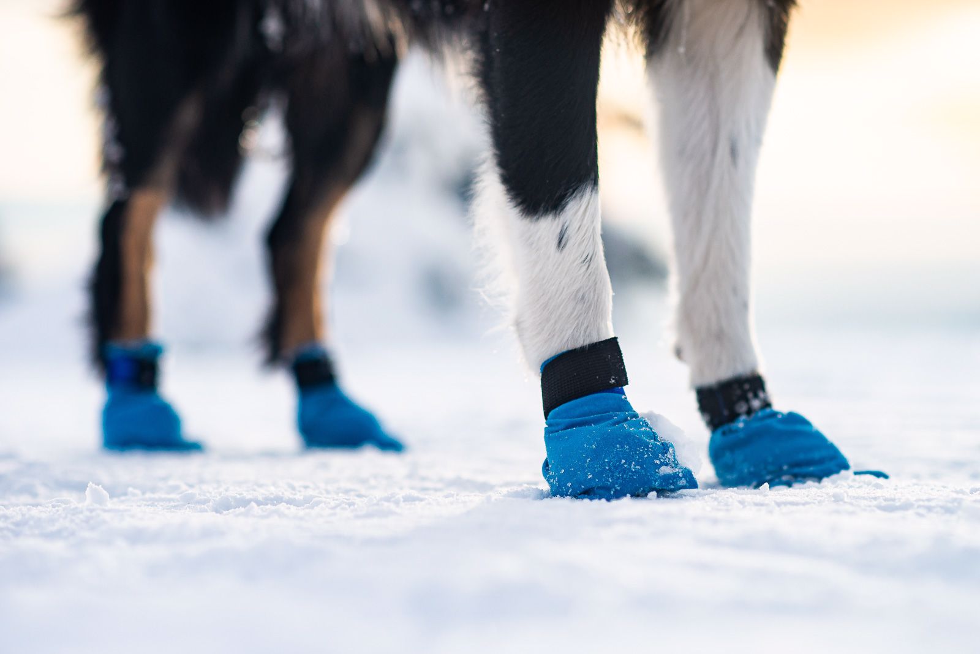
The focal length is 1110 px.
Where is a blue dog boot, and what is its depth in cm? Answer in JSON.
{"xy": [602, 432], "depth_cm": 61.4}
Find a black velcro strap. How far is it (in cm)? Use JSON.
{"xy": [582, 373], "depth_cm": 63.2}
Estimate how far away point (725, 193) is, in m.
0.719
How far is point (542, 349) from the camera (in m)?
0.645
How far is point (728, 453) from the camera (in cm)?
69.4
